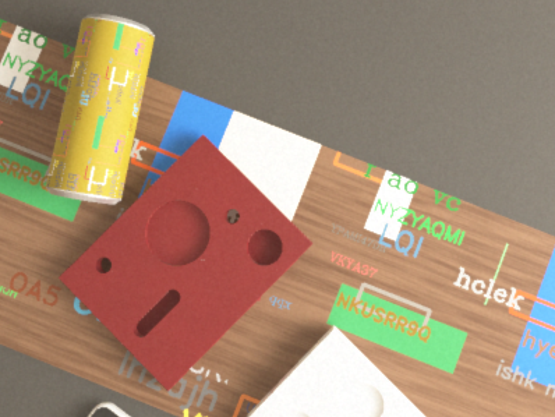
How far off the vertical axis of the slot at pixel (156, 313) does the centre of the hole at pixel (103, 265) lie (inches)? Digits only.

2.1

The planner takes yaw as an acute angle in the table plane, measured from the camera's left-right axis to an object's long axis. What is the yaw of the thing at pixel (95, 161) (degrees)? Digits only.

80

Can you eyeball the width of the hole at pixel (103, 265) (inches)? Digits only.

0.5

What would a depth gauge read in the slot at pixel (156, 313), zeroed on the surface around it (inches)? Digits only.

0.4

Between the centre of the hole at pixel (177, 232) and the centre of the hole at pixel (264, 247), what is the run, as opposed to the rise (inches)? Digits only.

2.6

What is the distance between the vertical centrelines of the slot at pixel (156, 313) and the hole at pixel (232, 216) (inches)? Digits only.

3.6

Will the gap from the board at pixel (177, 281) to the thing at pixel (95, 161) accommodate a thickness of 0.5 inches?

Nope

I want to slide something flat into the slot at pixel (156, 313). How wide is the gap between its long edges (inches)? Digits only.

0.5

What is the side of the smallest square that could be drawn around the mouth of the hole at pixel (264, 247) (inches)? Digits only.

1.1

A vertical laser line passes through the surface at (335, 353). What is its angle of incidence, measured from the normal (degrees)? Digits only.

0

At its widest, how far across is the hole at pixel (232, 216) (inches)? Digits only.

0.4

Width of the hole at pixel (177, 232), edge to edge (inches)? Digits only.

1.9

